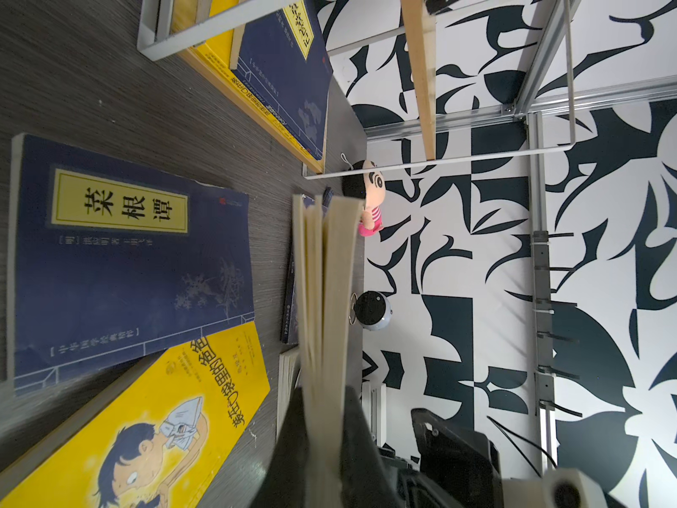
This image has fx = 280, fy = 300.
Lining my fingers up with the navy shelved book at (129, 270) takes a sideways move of 0.134 m left.
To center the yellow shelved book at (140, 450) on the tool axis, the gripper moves 0.131 m left and 0.132 m down.
